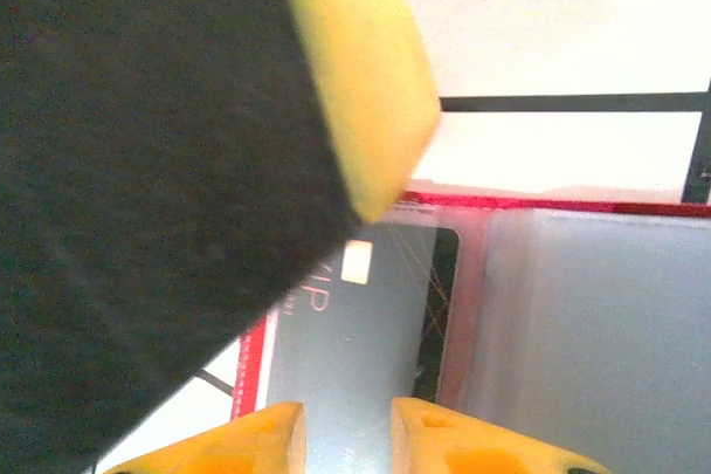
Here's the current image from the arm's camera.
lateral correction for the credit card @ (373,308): right 0.8 cm
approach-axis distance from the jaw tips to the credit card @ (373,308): 3.5 cm
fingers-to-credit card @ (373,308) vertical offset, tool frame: up 0.5 cm
